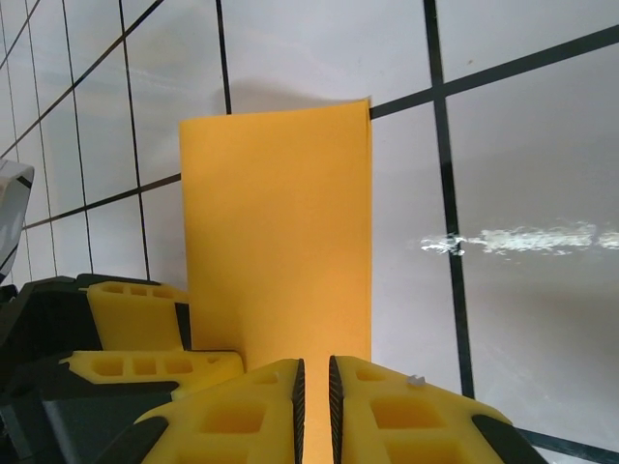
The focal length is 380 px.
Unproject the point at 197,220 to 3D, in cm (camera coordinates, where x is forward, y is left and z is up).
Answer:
(16.6, 4.8, 0.7)

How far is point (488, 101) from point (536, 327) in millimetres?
63

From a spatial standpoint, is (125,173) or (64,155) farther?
(64,155)

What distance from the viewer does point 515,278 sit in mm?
104

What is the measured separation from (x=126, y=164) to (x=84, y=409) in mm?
183

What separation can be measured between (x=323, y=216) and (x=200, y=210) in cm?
5.7

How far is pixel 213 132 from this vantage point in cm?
15.7

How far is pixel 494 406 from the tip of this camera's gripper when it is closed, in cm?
5.7

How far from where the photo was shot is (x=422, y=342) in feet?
0.406

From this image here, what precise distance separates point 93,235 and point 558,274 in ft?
1.035

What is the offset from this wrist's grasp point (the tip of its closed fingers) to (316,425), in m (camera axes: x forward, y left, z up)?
(0.064, -0.001, -0.044)

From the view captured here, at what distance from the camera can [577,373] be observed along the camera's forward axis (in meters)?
0.096

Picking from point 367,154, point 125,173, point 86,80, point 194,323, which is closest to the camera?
point 367,154

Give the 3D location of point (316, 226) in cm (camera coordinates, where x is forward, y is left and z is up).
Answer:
(14.4, -0.3, 0.4)

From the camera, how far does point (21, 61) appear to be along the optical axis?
0.402 m

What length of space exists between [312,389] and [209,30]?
0.173 m

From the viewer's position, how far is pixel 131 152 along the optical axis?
25.0 centimetres

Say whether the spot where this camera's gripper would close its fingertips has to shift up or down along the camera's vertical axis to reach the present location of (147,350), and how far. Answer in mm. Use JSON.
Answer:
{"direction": "down", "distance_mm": 22}

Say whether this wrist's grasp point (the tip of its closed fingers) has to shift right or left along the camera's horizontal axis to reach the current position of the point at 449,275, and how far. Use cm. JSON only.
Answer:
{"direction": "right", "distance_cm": 4.1}

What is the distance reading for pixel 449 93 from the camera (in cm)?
11.2

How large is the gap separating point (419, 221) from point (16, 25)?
0.497 m

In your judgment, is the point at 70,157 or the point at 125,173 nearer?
the point at 125,173

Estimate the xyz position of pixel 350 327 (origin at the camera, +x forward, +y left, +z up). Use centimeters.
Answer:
(14.1, -1.5, -3.4)

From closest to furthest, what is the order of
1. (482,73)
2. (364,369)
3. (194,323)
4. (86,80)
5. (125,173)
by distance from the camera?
(364,369), (482,73), (194,323), (125,173), (86,80)

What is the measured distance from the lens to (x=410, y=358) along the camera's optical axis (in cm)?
12.7

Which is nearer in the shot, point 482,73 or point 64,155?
point 482,73

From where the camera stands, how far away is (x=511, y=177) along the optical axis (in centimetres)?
10.3
